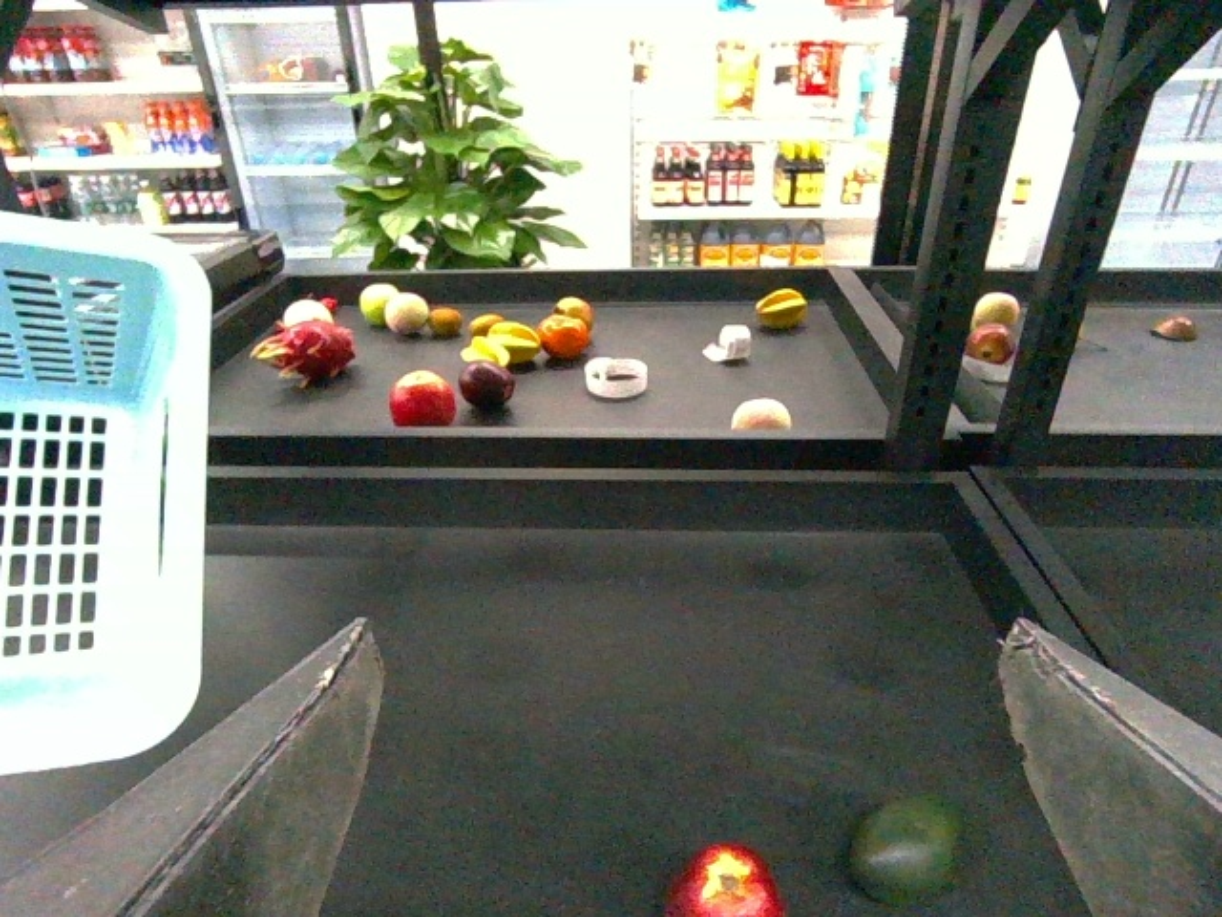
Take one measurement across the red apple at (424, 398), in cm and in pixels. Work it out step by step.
Real size ~ 9.1 cm
Opposite edges: (390, 398), (455, 398)
Apparent size = 455 - 390 = 65 px
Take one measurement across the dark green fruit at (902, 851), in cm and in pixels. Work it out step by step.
Real size ~ 6.6 cm
Opposite edges: (850, 851), (955, 851)
Apparent size = 955 - 850 = 105 px
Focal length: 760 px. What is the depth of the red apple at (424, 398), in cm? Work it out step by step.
Distance from the camera = focal length * real size / apparent size = 760 * 9.1 / 65 = 106.4 cm
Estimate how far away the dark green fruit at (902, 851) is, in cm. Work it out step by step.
Distance from the camera = focal length * real size / apparent size = 760 * 6.6 / 105 = 47.8 cm
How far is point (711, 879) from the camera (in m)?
0.454
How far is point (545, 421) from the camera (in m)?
1.144
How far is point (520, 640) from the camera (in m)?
0.735
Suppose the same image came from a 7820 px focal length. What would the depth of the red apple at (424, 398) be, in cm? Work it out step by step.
Distance from the camera = focal length * real size / apparent size = 7820 * 9.1 / 65 = 1094.8 cm
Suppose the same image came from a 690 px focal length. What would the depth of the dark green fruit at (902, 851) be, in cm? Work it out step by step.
Distance from the camera = focal length * real size / apparent size = 690 * 6.6 / 105 = 43.4 cm
